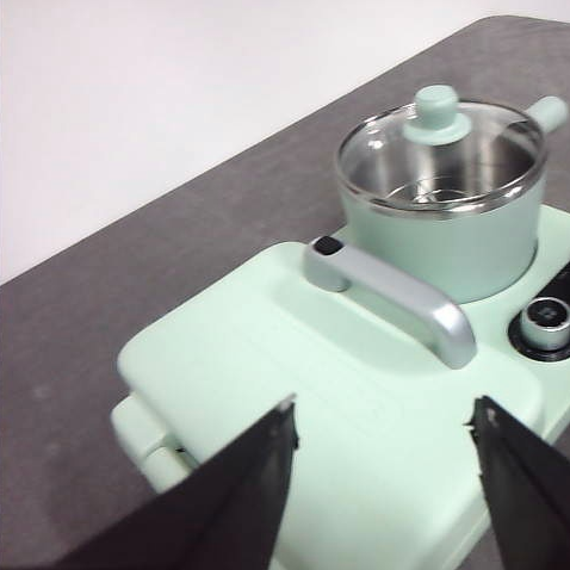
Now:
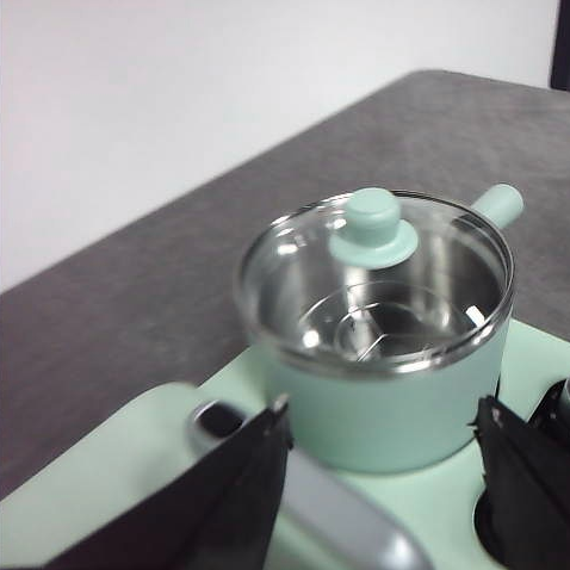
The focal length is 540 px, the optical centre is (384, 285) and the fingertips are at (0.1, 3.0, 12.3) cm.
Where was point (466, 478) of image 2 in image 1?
[505, 307]
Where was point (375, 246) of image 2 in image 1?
[436, 128]
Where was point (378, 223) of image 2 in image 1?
[440, 109]
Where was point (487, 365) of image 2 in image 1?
[520, 220]
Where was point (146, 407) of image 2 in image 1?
[272, 254]
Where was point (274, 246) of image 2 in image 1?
[366, 140]
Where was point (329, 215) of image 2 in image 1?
[405, 118]
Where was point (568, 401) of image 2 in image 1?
out of view
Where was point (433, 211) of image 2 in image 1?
[486, 113]
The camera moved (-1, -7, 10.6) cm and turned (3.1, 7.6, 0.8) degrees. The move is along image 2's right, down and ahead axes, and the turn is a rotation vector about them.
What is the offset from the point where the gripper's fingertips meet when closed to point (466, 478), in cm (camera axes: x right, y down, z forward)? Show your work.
In image 1: (505, 307)
Lens distortion: small
Corrected for the turn = (505, 307) rotated by (-3.1, -7.6, -0.8) degrees = (432, 334)
Parallax in y = 334 - 478 = -144 px
Pixels from centre = 334 - 285 = 49 px
Depth = (focal length × move down - pixels from centre × move ahead) / parallax = (540 × (-7) - 49 × 10.6) / (-144) = (-3780 - 519.4) / (-144) = -4299.4 / (-144) = 29.9 cm
Right of the camera = (x - centre x) × depth / focal length = (466 - 384) × 29.9 / 540 = 4.5 cm
Down from the camera = (y - centre y) × depth / focal length = (478 - 285) × 29.9 / 540 = 10.7 cm
Offset = (right, down, depth) - fingertips = (4.5, 10.7, 29.9) - (0.1, 3.0, 12.3) = (4.4, 7.7, 17.6) cm
If I closed now, would that point be between the fingertips? no
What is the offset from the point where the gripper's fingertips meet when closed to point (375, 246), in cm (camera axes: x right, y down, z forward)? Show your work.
In image 1: (436, 128)
Lens distortion: small
Corrected for the turn = (436, 128) rotated by (-3.1, -7.6, -0.8) degrees = (362, 160)
Parallax in y = 160 - 246 = -86 px
Pixels from centre = 160 - 285 = -125 px
Depth = (focal length × move down - pixels from centre × move ahead) / parallax = (540 × (-7) - (-125) × 10.6) / (-86) = (-3780 - (-1325)) / (-86) = -2455 / (-86) = 28.5 cm
Right of the camera = (x - centre x) × depth / focal length = (375 - 384) × 28.5 / 540 = -0.5 cm
Down from the camera = (y - centre y) × depth / focal length = (246 - 285) × 28.5 / 540 = -2.1 cm
Offset = (right, down, depth) - fingertips = (-0.5, -2.1, 28.5) - (0.1, 3.0, 12.3) = (-0.6, -5.1, 16.2) cm
If I closed now, would that point be between the fingertips? no
